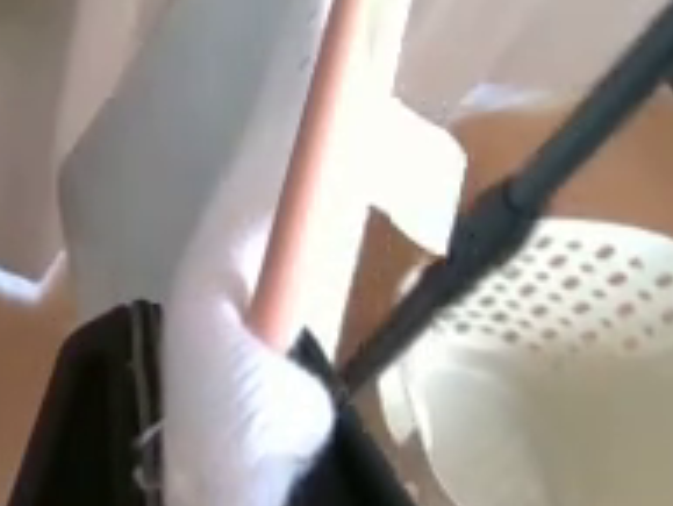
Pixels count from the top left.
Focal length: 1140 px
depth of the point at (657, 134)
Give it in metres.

1.662

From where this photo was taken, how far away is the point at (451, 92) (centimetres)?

141.6

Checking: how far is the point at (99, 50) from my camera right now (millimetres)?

988

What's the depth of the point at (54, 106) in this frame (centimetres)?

103.5

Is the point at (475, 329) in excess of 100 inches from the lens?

No.

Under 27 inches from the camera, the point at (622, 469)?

No.

